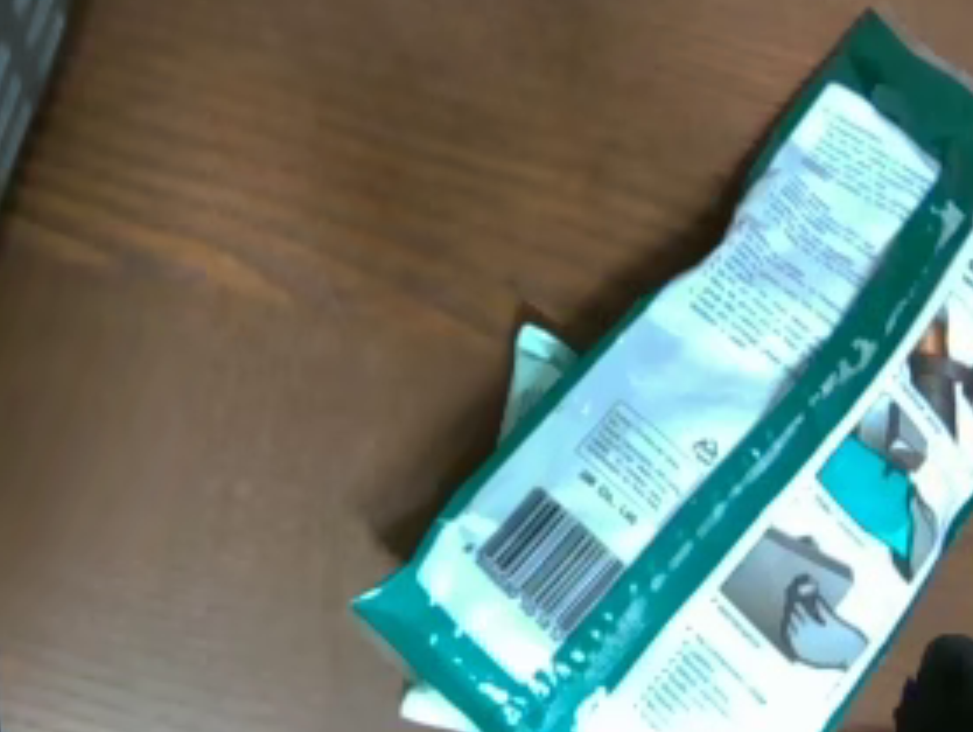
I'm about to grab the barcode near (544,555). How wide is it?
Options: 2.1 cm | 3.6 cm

3.6 cm

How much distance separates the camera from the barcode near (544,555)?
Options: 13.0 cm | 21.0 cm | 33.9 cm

33.9 cm

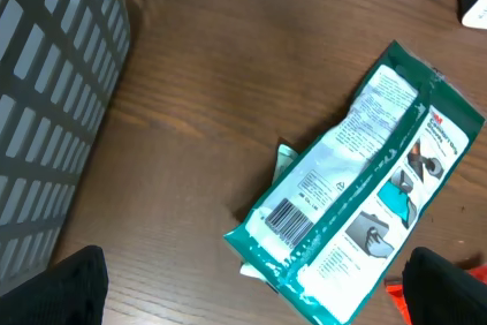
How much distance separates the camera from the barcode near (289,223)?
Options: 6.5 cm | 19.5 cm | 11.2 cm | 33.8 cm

33.8 cm

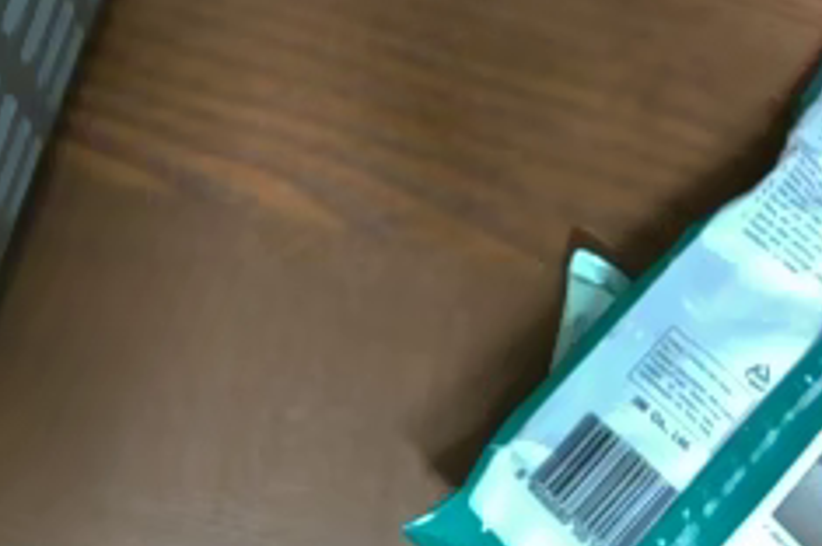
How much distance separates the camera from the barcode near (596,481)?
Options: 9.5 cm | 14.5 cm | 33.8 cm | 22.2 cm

33.8 cm

